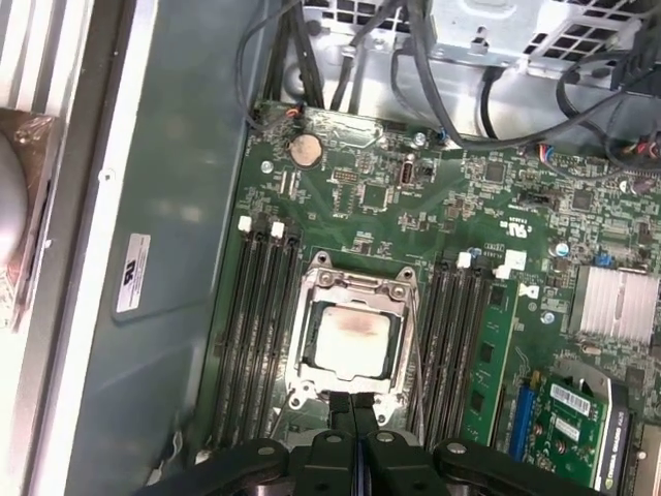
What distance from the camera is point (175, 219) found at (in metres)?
0.186

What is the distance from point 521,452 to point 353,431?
0.595ft

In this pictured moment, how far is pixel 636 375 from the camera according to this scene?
25.8 cm

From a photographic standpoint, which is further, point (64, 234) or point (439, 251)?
point (439, 251)

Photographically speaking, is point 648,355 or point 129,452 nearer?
point 129,452

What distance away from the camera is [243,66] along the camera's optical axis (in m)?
0.242

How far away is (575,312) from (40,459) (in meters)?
0.275

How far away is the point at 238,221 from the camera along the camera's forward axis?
26.7 centimetres

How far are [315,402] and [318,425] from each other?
15 millimetres

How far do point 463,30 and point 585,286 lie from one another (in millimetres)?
170

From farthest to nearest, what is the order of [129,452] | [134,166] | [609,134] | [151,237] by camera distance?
1. [609,134]
2. [129,452]
3. [151,237]
4. [134,166]

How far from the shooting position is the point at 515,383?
0.854 ft

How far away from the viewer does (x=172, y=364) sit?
0.726 ft

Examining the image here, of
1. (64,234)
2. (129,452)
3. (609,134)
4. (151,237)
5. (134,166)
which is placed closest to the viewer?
(64,234)

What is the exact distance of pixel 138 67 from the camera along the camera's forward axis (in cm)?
11.9

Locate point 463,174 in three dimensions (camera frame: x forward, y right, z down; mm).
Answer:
(264, 87, -51)

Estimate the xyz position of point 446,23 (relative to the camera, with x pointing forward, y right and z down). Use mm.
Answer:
(184, 54, -104)

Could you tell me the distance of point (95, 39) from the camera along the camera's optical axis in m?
0.118

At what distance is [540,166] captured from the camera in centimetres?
26.3

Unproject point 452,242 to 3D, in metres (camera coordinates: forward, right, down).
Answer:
(0.263, 0.080, -0.007)

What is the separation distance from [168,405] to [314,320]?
97 millimetres

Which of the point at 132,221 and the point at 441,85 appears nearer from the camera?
the point at 132,221

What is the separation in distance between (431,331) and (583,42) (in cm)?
20.1
